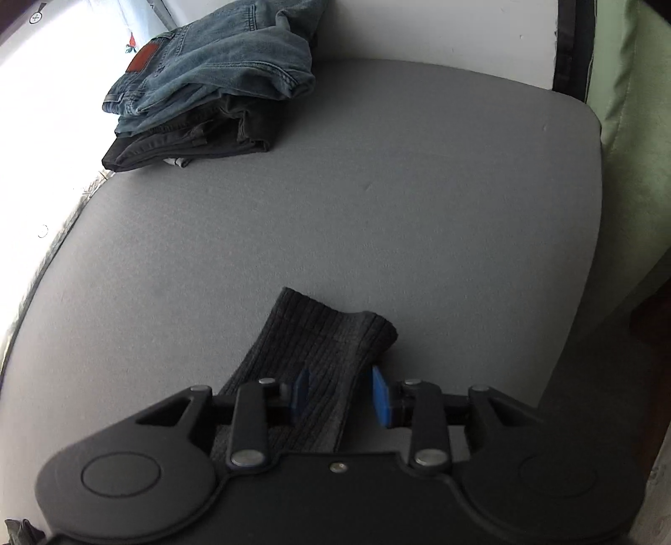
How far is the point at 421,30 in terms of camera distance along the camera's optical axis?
292 mm

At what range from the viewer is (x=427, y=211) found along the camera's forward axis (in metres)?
0.229

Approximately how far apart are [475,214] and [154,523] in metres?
0.245

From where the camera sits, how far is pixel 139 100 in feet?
1.010

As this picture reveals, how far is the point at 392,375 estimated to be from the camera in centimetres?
18.3

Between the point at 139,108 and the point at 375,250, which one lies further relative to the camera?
the point at 139,108

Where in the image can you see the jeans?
[217, 63]

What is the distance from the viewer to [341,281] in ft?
0.730

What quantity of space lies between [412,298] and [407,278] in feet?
0.049

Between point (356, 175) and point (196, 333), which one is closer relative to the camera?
point (196, 333)

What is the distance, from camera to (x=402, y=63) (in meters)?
0.352

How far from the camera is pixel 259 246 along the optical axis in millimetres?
259

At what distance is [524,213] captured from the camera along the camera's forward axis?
20.6cm

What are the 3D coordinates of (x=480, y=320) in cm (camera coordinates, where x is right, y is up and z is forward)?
(8.7, -1.8, 18.4)

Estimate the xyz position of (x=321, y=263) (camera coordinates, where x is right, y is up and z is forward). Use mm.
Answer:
(-17, 21, 234)

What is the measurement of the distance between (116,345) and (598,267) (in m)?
0.438

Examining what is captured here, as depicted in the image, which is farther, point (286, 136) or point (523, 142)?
point (286, 136)

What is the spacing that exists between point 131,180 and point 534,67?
627mm
